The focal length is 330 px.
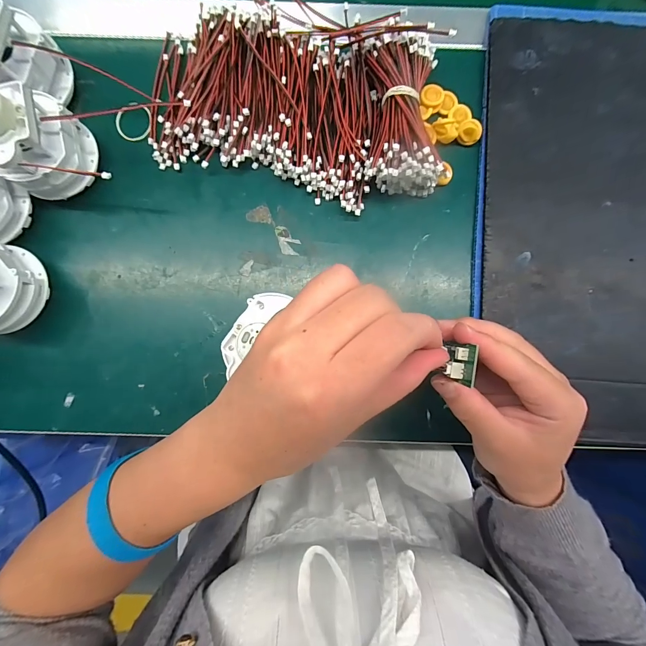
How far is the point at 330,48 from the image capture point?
0.893 feet

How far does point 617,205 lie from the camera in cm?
27.4

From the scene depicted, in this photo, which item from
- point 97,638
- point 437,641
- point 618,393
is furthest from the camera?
point 618,393

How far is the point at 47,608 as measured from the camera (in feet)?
0.653

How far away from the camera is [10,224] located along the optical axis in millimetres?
263

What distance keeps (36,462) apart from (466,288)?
65.3cm

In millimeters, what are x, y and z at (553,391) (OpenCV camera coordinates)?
(123, 36, 175)

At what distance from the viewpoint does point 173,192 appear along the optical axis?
0.289m

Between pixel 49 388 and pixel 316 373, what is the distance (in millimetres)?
274

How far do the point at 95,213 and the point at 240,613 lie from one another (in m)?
0.317

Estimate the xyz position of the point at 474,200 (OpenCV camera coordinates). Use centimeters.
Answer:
(13.2, -10.7, 28.6)

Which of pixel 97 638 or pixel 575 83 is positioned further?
pixel 575 83

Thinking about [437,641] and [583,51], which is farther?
[583,51]

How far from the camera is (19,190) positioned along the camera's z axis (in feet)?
0.875

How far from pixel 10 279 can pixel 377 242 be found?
28.2 cm

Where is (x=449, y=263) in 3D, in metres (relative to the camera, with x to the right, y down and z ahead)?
(0.109, -0.052, 0.284)

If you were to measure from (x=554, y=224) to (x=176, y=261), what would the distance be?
0.320 meters

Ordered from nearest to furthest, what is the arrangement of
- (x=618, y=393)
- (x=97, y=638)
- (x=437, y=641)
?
(x=437, y=641) < (x=97, y=638) < (x=618, y=393)

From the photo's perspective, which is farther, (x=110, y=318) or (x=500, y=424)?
(x=110, y=318)

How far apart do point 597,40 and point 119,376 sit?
50.0 centimetres

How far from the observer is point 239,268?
28.3 centimetres

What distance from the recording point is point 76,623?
0.198m

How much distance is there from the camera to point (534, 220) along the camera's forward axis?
27.4cm
